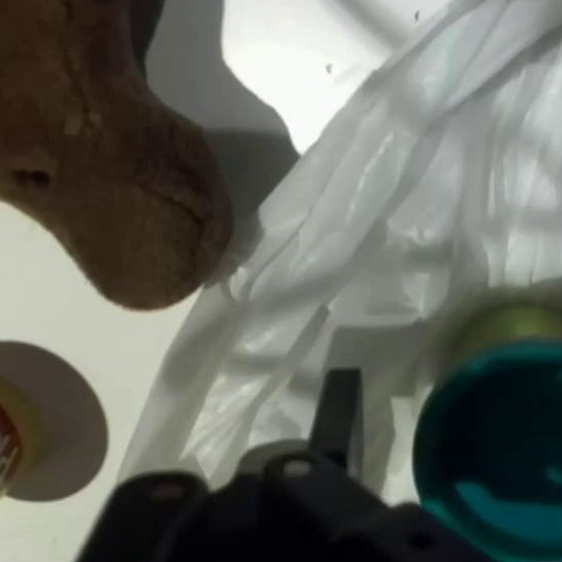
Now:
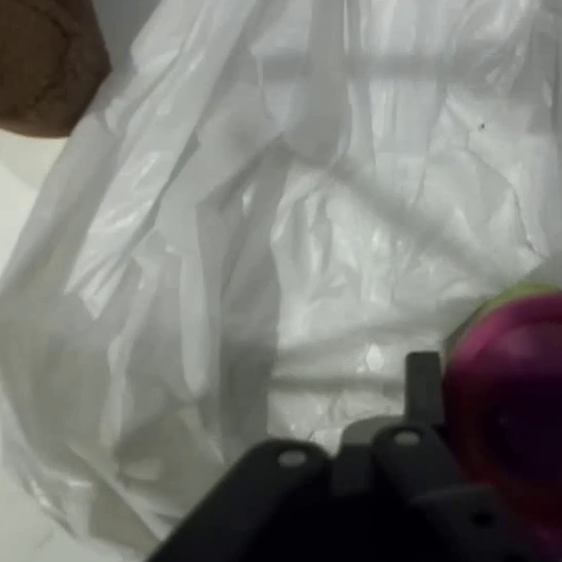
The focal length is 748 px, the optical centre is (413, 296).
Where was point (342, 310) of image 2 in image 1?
hidden
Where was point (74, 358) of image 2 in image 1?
hidden
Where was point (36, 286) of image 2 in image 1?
[154, 460]
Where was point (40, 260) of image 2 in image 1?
[160, 436]
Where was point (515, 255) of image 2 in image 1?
out of view
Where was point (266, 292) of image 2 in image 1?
[377, 437]
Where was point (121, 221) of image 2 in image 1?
[241, 390]
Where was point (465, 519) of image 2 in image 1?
on the gripper
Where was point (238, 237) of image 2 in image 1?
hidden
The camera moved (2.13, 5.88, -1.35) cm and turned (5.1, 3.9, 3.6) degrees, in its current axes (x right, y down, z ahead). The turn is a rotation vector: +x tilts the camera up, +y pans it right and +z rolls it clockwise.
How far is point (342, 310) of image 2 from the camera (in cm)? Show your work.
In image 1: hidden, so can't triangulate
Depth ≈ 21.5 cm
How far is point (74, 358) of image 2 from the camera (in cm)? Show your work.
In image 1: hidden, so can't triangulate
Depth ≈ 18.2 cm
